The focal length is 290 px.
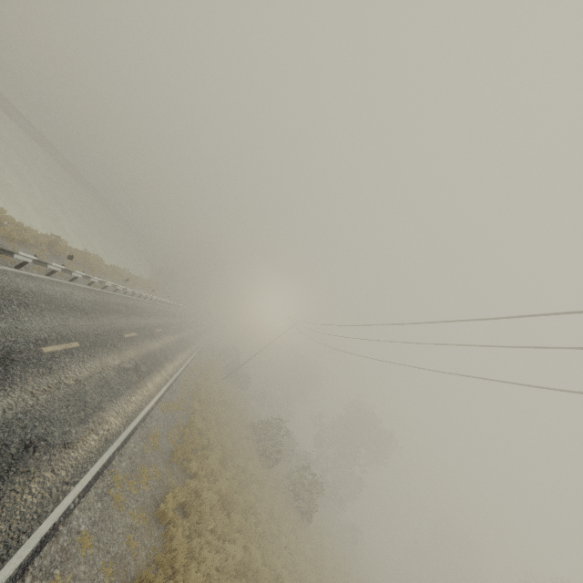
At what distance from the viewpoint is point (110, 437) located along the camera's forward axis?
8992mm

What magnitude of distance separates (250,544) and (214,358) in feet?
106

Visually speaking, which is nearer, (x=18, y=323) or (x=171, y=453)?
(x=18, y=323)

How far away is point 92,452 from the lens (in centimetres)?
786

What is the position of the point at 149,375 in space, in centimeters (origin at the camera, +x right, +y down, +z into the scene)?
(-749, 445, 1541)

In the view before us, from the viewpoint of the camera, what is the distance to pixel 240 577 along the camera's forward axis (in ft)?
34.5

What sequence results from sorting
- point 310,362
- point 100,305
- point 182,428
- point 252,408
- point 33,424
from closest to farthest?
point 33,424
point 182,428
point 100,305
point 252,408
point 310,362

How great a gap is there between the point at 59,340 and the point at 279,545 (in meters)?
14.4

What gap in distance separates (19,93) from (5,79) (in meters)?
7.74

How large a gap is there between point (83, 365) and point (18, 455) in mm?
4777

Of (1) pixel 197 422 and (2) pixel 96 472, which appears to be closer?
(2) pixel 96 472

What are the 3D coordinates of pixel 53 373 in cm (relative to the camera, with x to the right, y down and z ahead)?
(-698, 239, 854)

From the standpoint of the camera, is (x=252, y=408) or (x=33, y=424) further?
(x=252, y=408)

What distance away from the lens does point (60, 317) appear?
1122 centimetres

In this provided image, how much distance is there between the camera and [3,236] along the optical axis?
40.6 feet

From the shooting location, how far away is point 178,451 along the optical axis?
1178cm

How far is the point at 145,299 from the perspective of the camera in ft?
94.4

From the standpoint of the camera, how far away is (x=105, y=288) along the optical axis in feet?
62.7

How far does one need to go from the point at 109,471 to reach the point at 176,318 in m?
31.1

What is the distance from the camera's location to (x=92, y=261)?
20625 mm

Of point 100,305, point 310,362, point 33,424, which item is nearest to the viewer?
point 33,424
